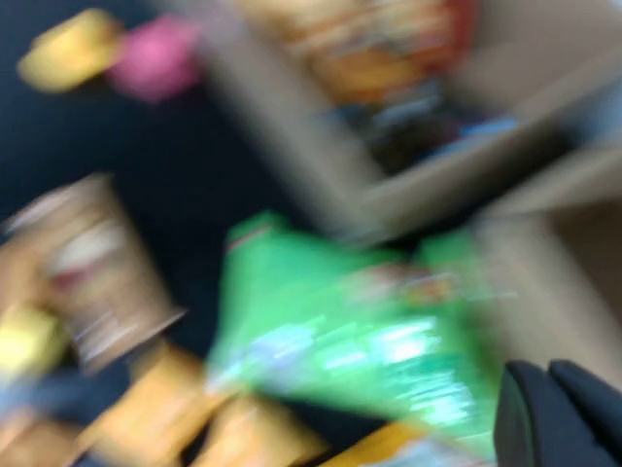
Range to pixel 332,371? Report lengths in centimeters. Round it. 37 cm
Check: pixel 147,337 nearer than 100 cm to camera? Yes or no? yes
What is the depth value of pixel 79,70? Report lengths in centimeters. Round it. 49 cm
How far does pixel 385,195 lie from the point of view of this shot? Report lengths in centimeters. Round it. 37 cm
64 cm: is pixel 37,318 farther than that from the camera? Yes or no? no
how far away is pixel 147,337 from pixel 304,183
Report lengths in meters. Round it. 0.16 m
